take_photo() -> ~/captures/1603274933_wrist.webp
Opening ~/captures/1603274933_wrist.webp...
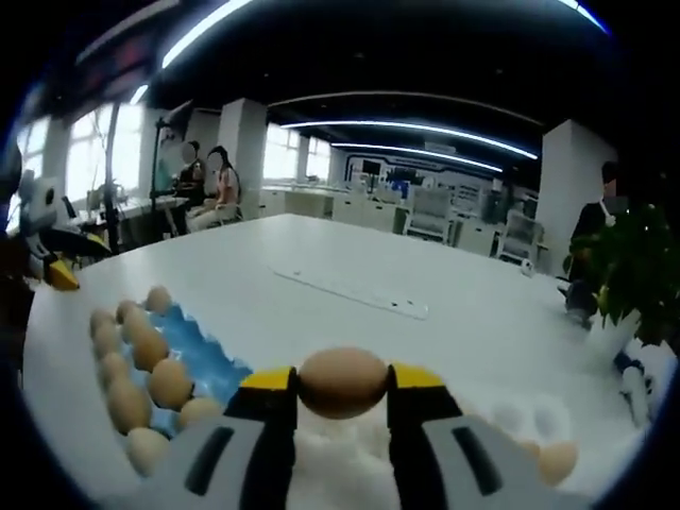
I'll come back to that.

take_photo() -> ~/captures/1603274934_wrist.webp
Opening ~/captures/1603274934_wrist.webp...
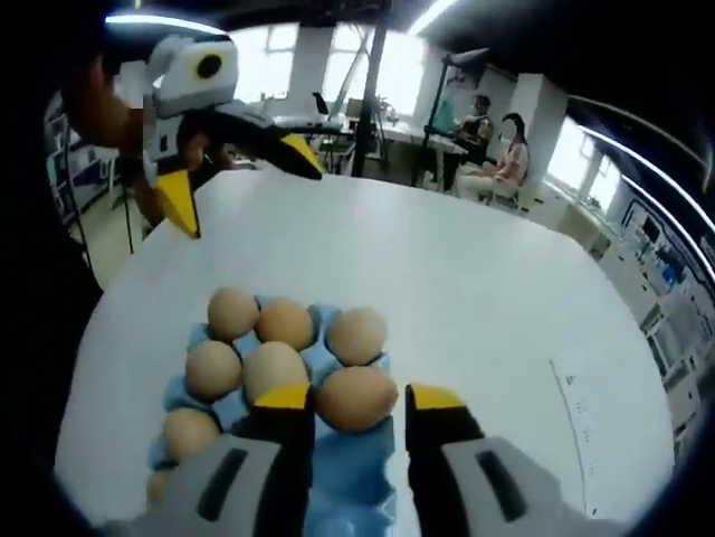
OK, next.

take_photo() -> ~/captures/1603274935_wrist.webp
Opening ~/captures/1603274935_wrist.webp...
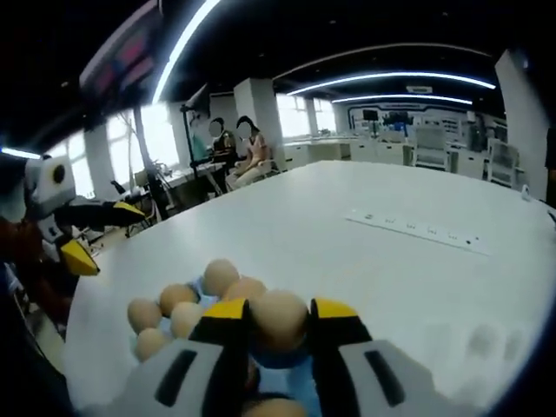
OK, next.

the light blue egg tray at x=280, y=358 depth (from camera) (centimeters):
8.7
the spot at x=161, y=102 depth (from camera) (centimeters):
300.4
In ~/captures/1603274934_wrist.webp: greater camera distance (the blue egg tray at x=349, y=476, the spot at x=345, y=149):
spot at x=345, y=149
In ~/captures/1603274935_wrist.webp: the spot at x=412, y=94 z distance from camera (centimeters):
371.3
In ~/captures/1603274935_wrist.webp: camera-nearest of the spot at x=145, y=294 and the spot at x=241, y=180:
spot at x=145, y=294
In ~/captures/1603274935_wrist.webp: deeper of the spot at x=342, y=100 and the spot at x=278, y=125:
spot at x=342, y=100
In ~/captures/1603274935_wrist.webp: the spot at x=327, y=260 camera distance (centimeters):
23.4
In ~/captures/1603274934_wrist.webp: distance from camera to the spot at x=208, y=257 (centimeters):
24.7
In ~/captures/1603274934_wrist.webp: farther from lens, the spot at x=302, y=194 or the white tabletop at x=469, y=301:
spot at x=302, y=194
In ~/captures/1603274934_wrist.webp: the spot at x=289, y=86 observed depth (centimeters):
306.0
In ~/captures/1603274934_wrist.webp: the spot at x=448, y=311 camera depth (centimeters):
24.6
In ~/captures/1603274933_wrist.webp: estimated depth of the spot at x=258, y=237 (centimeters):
65.6
